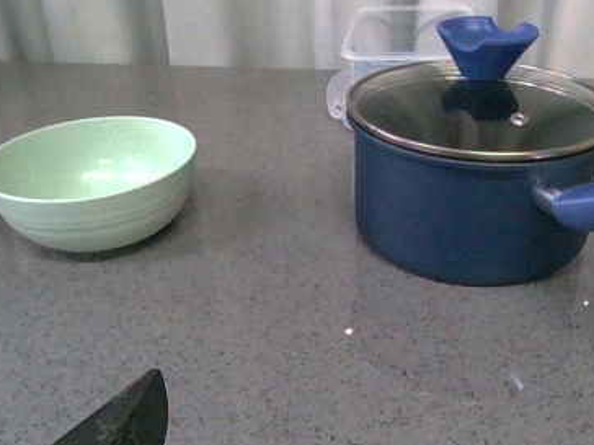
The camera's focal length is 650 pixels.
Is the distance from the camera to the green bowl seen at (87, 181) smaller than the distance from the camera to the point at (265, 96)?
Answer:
Yes
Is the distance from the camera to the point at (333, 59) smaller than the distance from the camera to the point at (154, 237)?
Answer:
No
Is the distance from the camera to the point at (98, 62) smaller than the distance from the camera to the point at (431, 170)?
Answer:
No
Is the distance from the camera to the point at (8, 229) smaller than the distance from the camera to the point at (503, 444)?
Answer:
No
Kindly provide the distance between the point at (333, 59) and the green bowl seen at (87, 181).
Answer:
39.2 cm
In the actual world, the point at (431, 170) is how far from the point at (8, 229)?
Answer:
30.0 cm
